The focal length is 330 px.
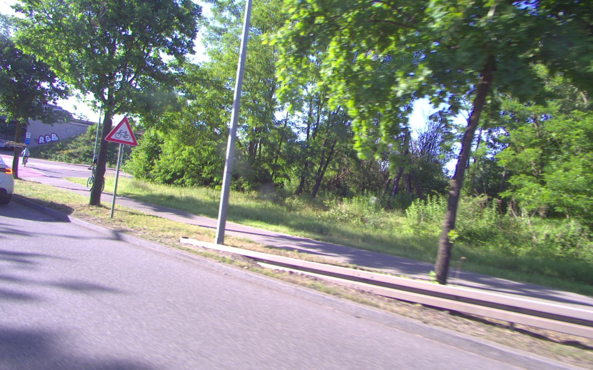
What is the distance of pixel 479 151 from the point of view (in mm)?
13817

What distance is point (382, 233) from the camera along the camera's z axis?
13.3 metres

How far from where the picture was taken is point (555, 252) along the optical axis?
10.6m

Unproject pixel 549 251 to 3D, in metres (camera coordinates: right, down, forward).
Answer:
(7.90, 2.00, 10.13)

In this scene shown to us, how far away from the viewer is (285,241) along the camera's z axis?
938 centimetres

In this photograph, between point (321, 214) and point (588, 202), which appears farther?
point (321, 214)

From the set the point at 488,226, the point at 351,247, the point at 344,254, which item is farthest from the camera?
the point at 488,226

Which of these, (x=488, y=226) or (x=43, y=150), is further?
(x=43, y=150)

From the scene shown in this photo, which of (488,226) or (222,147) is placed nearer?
(488,226)

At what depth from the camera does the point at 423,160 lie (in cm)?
2604

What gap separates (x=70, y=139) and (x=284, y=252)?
6083cm

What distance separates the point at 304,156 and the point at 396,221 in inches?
307

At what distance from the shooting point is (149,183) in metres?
25.4

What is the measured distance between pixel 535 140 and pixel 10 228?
16.3 meters

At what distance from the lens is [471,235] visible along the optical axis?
40.2ft

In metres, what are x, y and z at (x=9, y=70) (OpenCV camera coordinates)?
(-13.50, -5.18, 16.35)

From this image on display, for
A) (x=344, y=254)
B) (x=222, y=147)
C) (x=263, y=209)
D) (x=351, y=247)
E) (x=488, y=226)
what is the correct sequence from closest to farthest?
1. (x=344, y=254)
2. (x=351, y=247)
3. (x=488, y=226)
4. (x=263, y=209)
5. (x=222, y=147)

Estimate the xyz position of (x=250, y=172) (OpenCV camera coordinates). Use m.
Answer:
(-2.73, -0.74, 20.09)

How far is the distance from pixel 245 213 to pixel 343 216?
4.53 meters

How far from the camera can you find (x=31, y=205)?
35.3ft

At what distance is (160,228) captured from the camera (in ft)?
29.3

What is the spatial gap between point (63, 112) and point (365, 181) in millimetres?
21663

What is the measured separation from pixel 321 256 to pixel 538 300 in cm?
436
